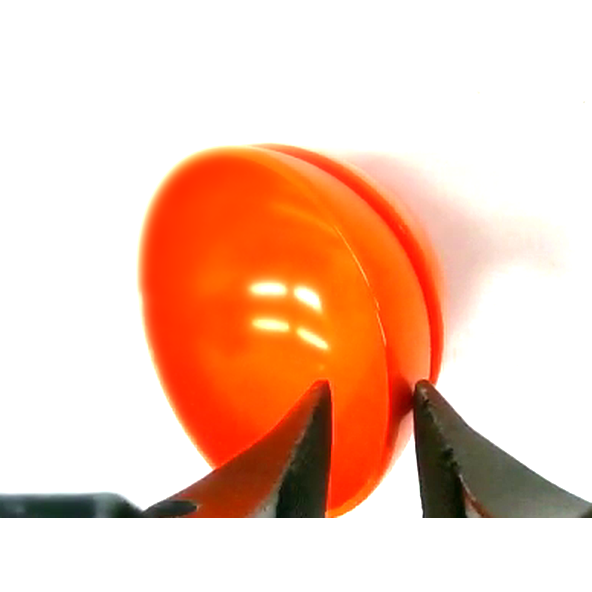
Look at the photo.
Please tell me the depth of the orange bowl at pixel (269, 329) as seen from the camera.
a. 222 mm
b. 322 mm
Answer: a. 222 mm
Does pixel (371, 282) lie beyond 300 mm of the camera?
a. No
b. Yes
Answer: a. No
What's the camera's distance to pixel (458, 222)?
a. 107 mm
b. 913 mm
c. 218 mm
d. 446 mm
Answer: c. 218 mm
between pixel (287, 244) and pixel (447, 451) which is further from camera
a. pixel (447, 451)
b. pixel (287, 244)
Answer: b. pixel (287, 244)
